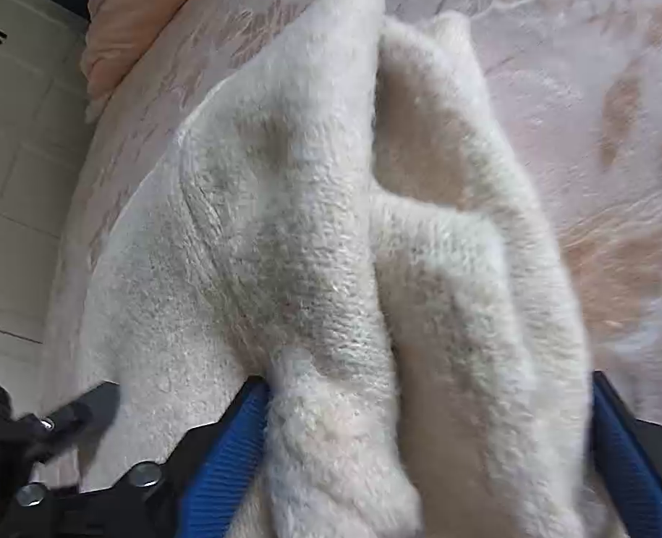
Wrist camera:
Does the spot at 48,203 lie farther from the camera than the spot at 315,420?
1) Yes
2) No
=> 1) Yes
Estimate the camera's range to the spot at 655,293.
1) 2 inches
2) 4 inches
=> 2) 4 inches
Compare the depth of the spot at 113,208 and the spot at 560,229. Which is farther?
1) the spot at 113,208
2) the spot at 560,229
=> 1) the spot at 113,208
What distance separates the spot at 325,488 from the camera?
1) 4 inches
2) 2 inches
=> 1) 4 inches
From the camera, how far is the spot at 331,484?
1) 2 inches
2) 4 inches
3) 7 inches
4) 1 inch
=> 2) 4 inches
